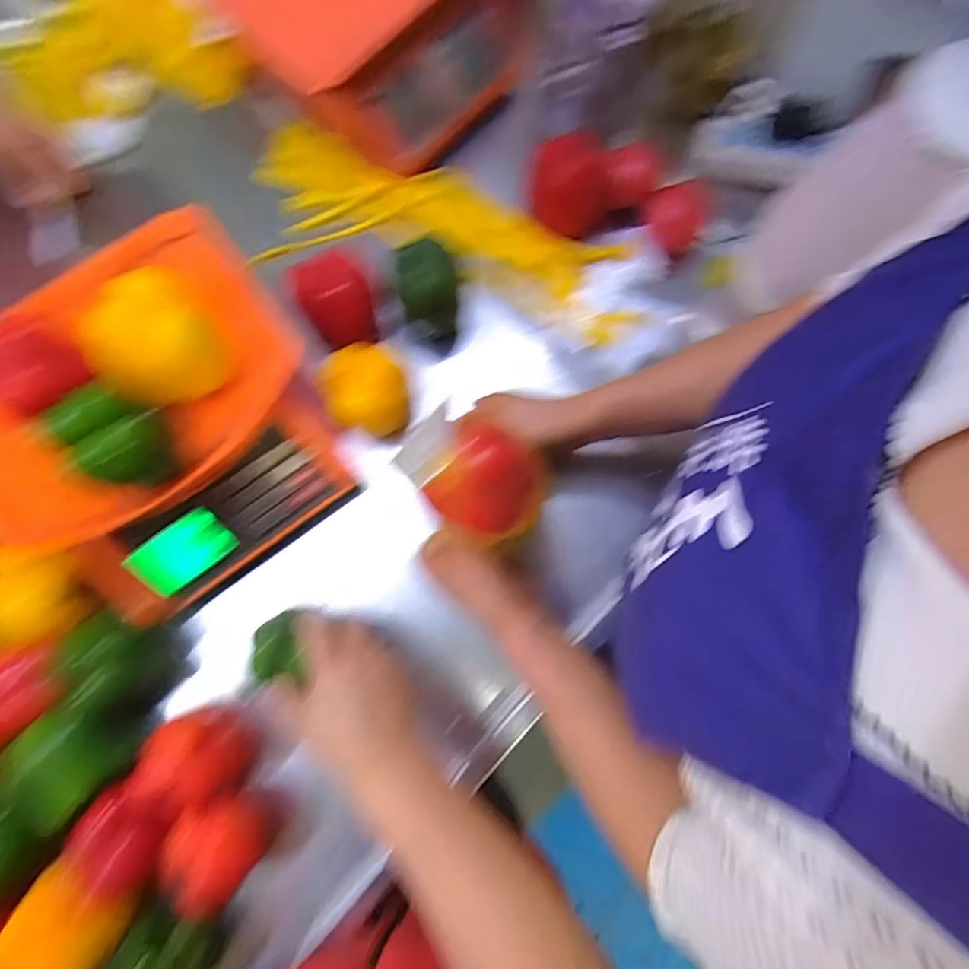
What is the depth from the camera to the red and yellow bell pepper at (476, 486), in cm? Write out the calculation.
Edges: (450, 454), (539, 512)
True size across the view ≈ 6.8 cm
Apparent size = √((539 - 450)² + (512 - 454)²) = 106 px
Focal length ≈ 510 px
Distance = focal length × true size / apparent size = 510 × 6.8 / 106 = 32.7 cm
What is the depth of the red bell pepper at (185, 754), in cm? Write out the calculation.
Edges: (129, 786), (255, 730)
True size across the view ≈ 12.1 cm
Apparent size = √((255 - 129)² + (786 - 730)²) = 138 px
Distance = focal length × true size / apparent size = 510 × 12.1 / 138 = 44.7 cm
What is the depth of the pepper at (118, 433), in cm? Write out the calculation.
Edges: (45, 411), (180, 472)
True size across the view ≈ 11.0 cm
Apparent size = √((180 - 45)² + (472 - 411)²) = 148 px
Distance = focal length × true size / apparent size = 510 × 11.0 / 148 = 37.9 cm
